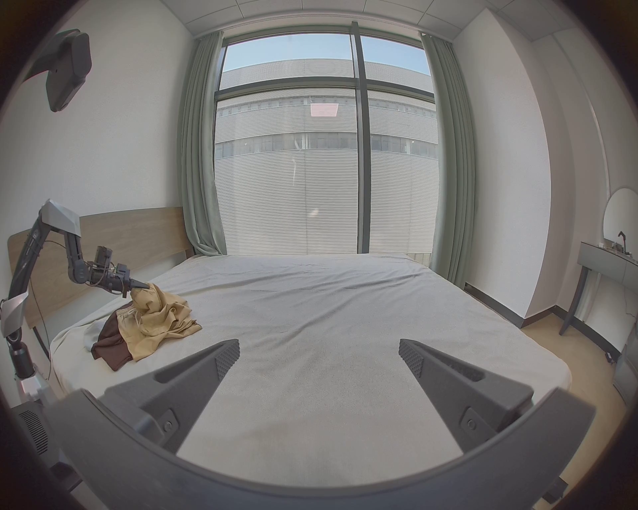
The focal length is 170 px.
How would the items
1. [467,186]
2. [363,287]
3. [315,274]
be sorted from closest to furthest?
[363,287] → [315,274] → [467,186]

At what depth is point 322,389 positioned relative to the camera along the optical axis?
0.329 m

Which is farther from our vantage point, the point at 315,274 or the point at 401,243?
the point at 401,243

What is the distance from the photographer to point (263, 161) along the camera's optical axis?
1426 millimetres

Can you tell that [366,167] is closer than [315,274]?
No

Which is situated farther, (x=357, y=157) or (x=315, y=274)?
(x=357, y=157)

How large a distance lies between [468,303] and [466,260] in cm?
110.9

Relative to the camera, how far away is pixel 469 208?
49.54 inches

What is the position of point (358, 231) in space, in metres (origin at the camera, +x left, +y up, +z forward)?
(-0.365, 0.221, 1.553)

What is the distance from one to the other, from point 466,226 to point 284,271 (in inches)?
65.82

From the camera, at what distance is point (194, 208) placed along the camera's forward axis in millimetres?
1285

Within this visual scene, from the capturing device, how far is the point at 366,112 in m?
1.199

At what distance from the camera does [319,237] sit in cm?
160.9

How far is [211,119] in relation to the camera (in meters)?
1.147

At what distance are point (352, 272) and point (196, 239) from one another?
134.3 cm

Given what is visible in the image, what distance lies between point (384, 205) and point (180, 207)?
1.826 m

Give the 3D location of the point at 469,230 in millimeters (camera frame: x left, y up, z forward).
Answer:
(-1443, 233, 1311)

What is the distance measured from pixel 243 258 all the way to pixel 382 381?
4.409 ft

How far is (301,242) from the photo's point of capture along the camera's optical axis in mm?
1617

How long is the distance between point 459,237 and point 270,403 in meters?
1.833

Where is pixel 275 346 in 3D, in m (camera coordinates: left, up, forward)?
(0.130, -0.271, 0.467)

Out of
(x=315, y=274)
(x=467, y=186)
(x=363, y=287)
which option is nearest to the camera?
(x=363, y=287)

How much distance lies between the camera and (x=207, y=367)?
64mm
